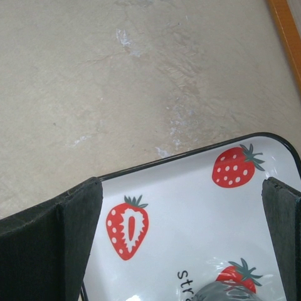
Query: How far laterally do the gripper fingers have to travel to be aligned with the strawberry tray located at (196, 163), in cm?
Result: 1.5 centimeters to the right
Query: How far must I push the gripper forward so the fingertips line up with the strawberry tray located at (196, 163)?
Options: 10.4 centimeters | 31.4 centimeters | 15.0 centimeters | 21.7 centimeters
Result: 10.4 centimeters
